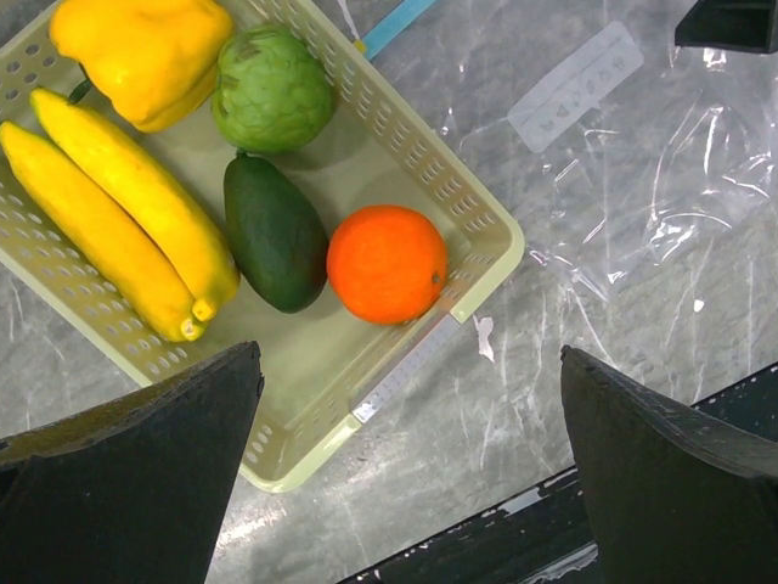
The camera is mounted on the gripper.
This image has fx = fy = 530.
[request] Is the orange at column 389, row 252 or the food at column 274, row 91 located farther from the gripper's fingertips?
[1] the orange
[2] the food
[reply] 2
[request] Should a helper move the basket at column 338, row 361 left or right, as seen here, to put it in line with the gripper?
[1] right
[2] left
[reply] 1
[request] Relative to the photo, should the food at column 274, row 91 be pushed down or up so it arrives at the basket at column 338, row 361?
[1] down
[2] up
[reply] 1
